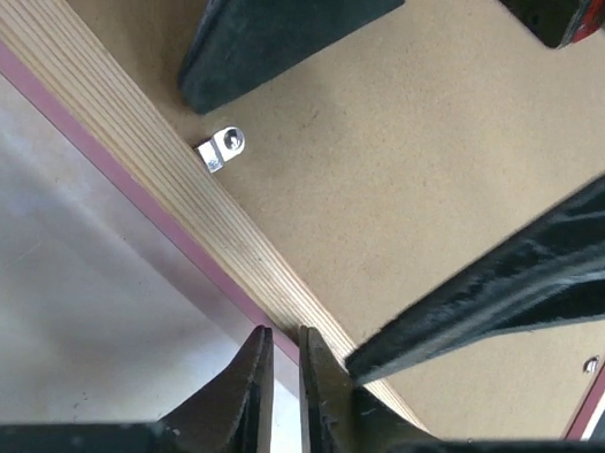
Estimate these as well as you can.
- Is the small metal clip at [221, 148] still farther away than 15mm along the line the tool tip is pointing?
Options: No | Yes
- Yes
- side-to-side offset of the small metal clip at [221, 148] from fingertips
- 17mm to the left
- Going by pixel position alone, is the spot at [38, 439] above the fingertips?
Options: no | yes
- no
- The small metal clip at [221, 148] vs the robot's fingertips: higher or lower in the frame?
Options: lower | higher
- higher
